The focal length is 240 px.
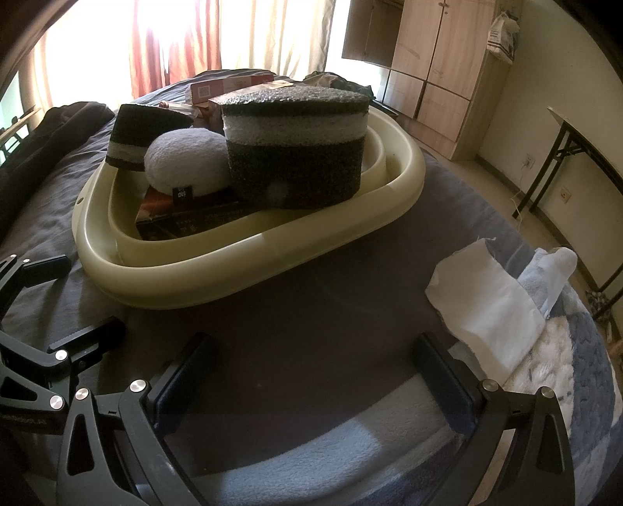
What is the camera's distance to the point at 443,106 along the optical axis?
1.09 m

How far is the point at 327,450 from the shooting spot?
0.09 m

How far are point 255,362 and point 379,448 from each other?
82 mm

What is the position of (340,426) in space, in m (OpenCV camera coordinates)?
(0.016, 0.083, 0.101)

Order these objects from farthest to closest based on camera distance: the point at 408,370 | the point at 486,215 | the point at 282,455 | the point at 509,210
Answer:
the point at 509,210
the point at 486,215
the point at 408,370
the point at 282,455

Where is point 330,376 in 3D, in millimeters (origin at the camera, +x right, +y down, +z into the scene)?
(11, 60, 117)

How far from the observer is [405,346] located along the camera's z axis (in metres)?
0.13

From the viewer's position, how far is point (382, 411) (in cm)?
10.5

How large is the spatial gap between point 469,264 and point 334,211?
0.14m

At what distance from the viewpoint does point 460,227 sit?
0.636 feet

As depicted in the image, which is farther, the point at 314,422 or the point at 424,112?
the point at 424,112

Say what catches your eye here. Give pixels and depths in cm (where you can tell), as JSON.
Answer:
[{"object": "wooden wardrobe", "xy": [435, 66]}, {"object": "blue-white blanket", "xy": [576, 369]}, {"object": "cream plastic basin", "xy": [217, 268], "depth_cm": 8.0}, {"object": "white cloth", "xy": [486, 308], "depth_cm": 14.2}]

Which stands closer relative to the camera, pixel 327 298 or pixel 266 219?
pixel 266 219

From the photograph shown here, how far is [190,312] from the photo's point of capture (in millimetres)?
132

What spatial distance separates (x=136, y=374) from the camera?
10.3 centimetres

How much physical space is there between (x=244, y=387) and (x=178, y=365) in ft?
0.14

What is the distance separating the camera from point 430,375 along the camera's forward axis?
3.90 inches

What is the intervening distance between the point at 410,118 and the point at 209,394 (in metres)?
1.81
